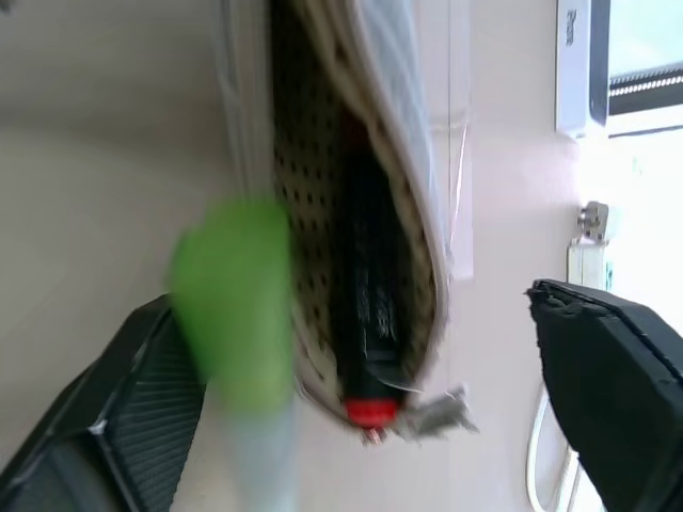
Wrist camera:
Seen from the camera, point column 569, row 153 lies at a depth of forty-three centimetres.
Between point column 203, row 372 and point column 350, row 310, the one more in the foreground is point column 203, row 372.
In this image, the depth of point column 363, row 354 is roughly twelve centimetres.
